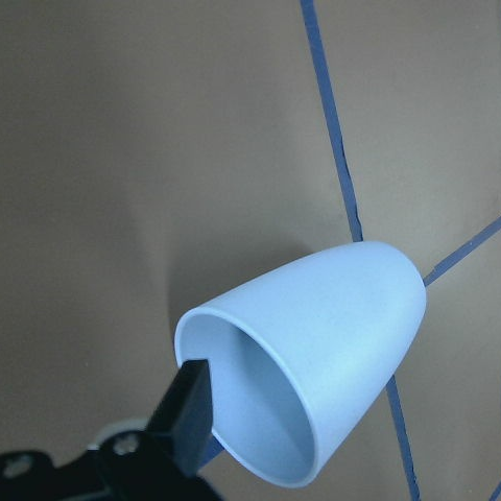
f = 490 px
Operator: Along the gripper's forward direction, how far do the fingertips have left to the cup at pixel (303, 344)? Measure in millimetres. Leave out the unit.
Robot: 11
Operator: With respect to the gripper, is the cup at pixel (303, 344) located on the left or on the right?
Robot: left
